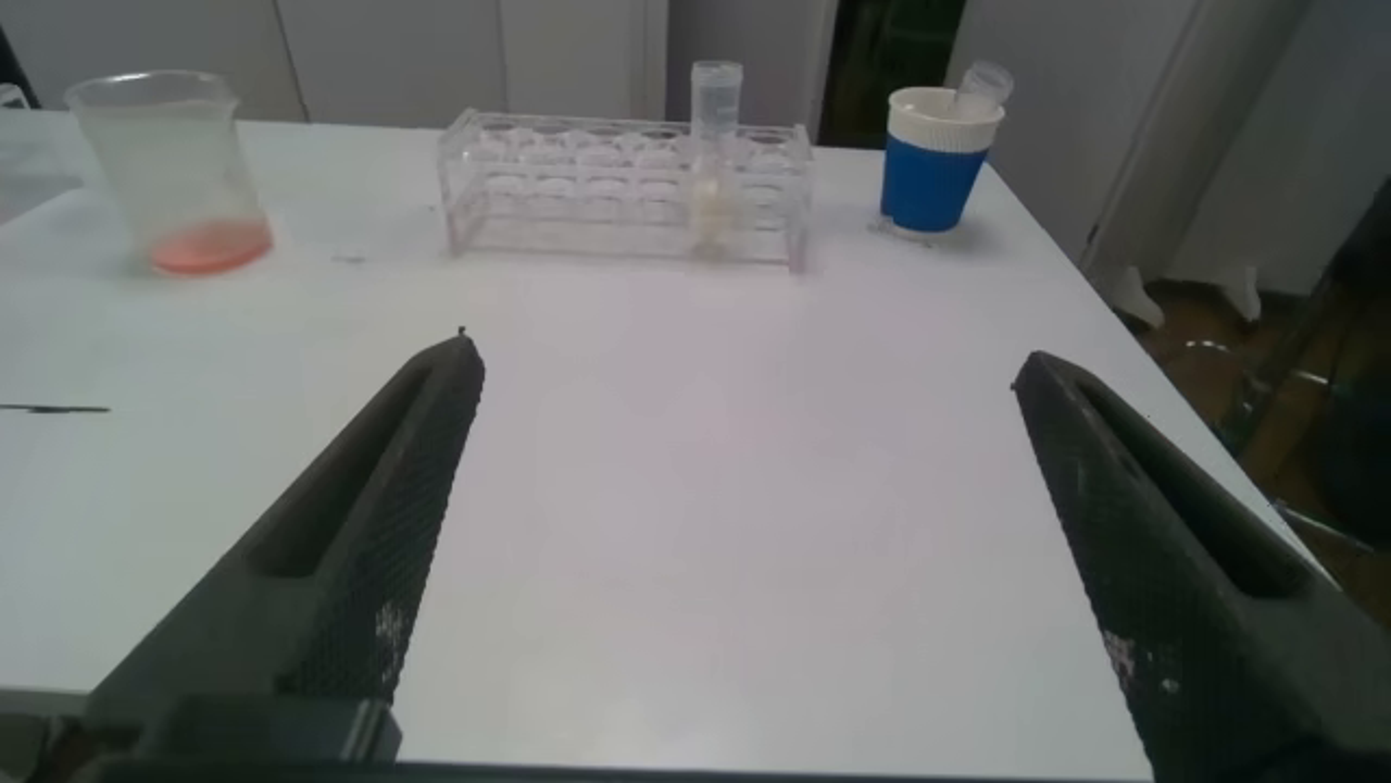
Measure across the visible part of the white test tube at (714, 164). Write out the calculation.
Actual size ≈ 12.1 cm
Opposite edges: (713, 257), (717, 62)
Size in pixels = sqrt((717 - 713)^2 + (257 - 62)^2) = 195 px
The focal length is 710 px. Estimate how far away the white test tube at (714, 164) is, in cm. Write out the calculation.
Depth = focal length * actual size / size in pixels = 710 * 12.1 / 195 = 44.1 cm
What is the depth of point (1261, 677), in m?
0.068
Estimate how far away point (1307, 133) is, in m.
1.558
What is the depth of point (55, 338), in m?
0.385
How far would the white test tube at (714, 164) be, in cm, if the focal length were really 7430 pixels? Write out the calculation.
Depth = focal length * actual size / size in pixels = 7430 * 12.1 / 195 = 461.0 cm
